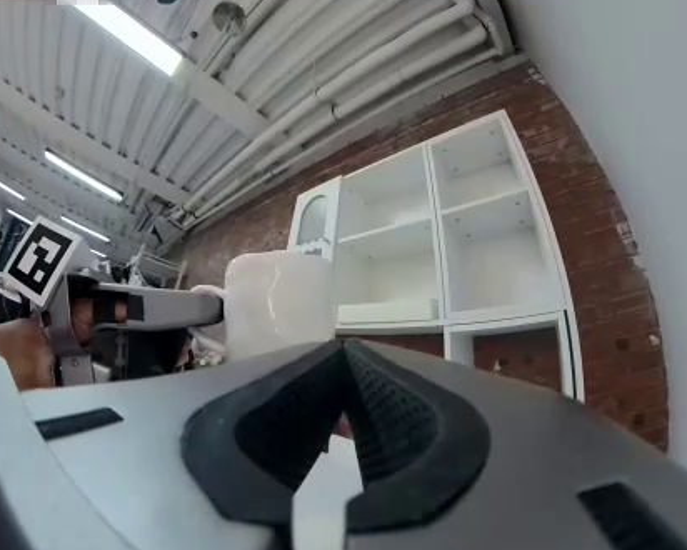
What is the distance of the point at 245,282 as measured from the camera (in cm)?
19.0

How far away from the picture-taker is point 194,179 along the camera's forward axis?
2805mm

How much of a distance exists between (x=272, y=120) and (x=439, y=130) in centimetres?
145.2

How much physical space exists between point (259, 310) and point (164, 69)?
1840 millimetres

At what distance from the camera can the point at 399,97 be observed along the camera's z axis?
122.2cm

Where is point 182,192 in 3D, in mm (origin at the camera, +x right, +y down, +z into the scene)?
(-2317, -1083, 3096)

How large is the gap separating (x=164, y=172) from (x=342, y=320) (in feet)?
11.03

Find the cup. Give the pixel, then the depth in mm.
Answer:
(272, 297), 185 mm

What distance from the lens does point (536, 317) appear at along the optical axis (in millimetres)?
502

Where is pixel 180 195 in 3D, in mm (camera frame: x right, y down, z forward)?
(-2340, -1035, 3101)

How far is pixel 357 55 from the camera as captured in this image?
1.22m

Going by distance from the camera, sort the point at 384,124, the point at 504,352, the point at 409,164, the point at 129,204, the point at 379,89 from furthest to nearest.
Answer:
the point at 129,204 → the point at 384,124 → the point at 379,89 → the point at 409,164 → the point at 504,352

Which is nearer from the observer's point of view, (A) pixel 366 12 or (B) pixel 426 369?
(B) pixel 426 369

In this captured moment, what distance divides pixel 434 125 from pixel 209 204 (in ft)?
8.22

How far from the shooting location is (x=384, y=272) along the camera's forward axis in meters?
1.10

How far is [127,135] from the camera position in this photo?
206.0cm

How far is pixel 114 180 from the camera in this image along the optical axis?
8.781 ft

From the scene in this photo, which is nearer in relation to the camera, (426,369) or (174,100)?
(426,369)
